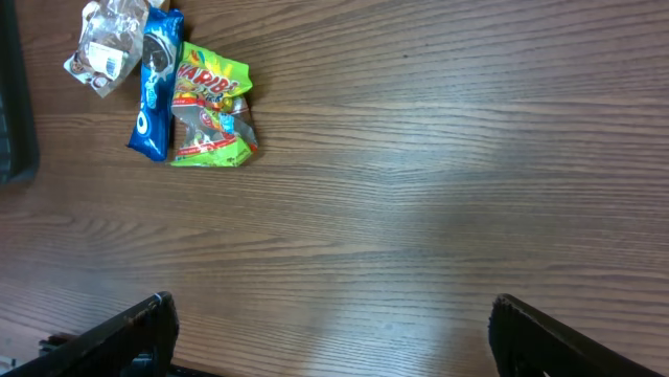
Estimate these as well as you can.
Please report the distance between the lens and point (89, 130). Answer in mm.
516 millimetres
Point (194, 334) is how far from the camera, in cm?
48.1 centimetres
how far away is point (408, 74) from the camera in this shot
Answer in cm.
37.3 centimetres
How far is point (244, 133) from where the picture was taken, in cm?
40.9 centimetres
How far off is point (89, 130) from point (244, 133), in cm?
28.8 centimetres
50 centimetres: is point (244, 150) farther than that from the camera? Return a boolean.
False
